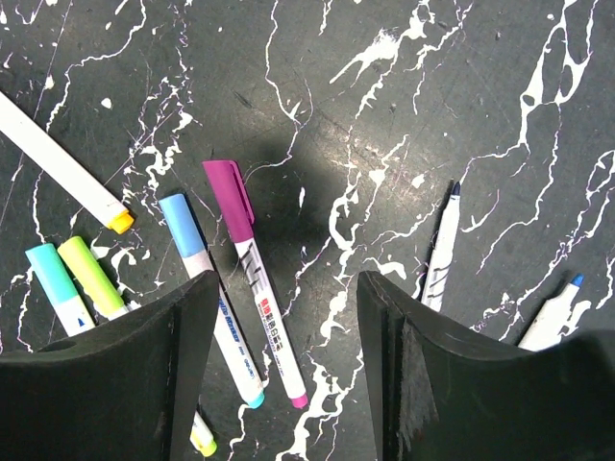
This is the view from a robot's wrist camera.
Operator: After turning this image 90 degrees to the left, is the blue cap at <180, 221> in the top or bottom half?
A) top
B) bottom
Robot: B
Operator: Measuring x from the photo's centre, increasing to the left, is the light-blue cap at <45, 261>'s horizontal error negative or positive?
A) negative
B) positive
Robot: B
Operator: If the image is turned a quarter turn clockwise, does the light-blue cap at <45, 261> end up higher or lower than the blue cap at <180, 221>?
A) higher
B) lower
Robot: A
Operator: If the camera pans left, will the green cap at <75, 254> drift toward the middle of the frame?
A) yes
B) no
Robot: A
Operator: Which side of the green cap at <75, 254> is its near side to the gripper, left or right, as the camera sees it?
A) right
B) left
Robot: A
